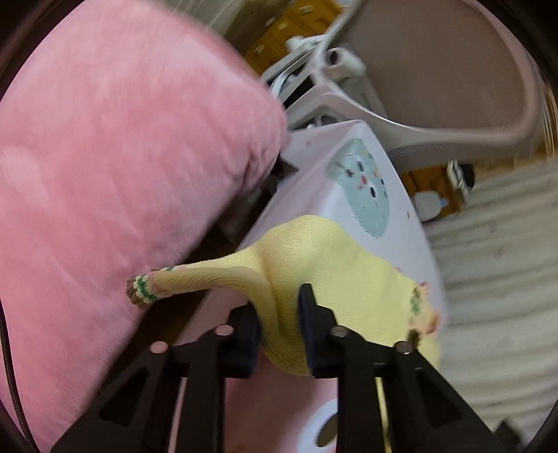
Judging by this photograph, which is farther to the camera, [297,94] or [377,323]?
[297,94]

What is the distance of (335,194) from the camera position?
0.569ft

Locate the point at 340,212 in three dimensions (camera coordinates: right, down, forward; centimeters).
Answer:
(5.2, -2.0, 17.3)

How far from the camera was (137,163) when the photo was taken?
0.186 meters

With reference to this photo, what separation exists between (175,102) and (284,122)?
0.191m

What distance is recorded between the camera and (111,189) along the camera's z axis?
16.7cm

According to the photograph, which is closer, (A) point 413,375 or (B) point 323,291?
(A) point 413,375

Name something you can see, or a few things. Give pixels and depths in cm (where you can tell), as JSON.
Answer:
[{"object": "white office chair", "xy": [436, 87]}, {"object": "pink plush blanket", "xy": [122, 174], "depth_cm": 17.4}, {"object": "striped cuff", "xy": [141, 291]}]

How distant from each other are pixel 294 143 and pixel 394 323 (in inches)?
12.72

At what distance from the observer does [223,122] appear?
0.821ft

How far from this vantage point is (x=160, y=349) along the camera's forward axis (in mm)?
64

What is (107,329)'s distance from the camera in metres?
0.163

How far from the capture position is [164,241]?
223 millimetres

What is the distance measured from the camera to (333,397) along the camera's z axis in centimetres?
13.3

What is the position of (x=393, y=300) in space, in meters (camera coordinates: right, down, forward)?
(0.120, 0.067, 0.192)

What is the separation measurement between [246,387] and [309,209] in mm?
133

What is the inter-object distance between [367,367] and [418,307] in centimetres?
24.9

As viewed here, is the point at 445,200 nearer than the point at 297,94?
No
